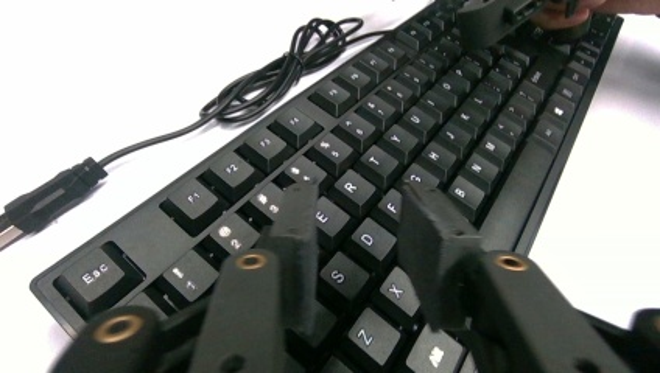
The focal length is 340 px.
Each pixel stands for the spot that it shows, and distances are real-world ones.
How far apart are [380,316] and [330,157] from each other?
67 millimetres

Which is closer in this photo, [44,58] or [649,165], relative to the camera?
[44,58]

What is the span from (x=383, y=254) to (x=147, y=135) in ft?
0.416

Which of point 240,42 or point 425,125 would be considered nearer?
point 425,125

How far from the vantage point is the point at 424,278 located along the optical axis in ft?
0.274

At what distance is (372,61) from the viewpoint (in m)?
0.191

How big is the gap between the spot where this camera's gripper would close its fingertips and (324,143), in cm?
4.7

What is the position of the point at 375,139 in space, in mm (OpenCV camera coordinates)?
(22, -23, 163)

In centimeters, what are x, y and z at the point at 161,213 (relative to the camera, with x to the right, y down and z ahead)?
(-6.1, 1.0, 12.3)

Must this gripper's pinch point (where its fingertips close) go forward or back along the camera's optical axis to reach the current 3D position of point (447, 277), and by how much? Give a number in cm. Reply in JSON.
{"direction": "back", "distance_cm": 3.9}

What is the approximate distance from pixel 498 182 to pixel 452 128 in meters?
0.035

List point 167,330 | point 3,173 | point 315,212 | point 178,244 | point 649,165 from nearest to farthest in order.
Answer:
point 167,330 → point 315,212 → point 178,244 → point 3,173 → point 649,165

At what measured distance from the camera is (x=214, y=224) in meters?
0.123

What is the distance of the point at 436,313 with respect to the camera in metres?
0.077

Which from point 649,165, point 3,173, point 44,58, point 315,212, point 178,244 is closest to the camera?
point 315,212

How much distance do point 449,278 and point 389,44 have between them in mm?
168

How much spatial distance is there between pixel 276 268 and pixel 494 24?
197 millimetres

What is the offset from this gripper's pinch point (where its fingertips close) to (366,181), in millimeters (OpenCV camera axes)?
(6, -10, 29)

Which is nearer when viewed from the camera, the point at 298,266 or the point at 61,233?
the point at 298,266

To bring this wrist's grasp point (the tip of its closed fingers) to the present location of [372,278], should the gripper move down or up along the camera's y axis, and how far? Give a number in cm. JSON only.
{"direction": "down", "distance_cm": 2.6}

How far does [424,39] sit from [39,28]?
23.2 cm

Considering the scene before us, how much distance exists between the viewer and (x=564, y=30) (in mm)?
243

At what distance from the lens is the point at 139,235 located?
4.61 inches

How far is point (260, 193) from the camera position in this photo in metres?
0.131

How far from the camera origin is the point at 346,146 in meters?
0.151

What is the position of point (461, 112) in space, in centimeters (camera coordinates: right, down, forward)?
(7.0, -4.0, 18.0)

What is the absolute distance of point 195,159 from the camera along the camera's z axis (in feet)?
0.529
